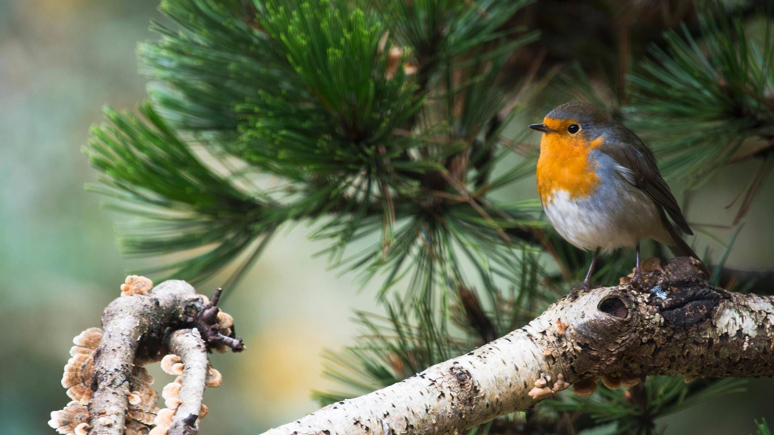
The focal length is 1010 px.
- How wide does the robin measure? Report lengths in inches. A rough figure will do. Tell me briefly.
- Something like 3 inches.
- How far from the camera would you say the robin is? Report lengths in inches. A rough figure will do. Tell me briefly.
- About 23 inches from the camera.
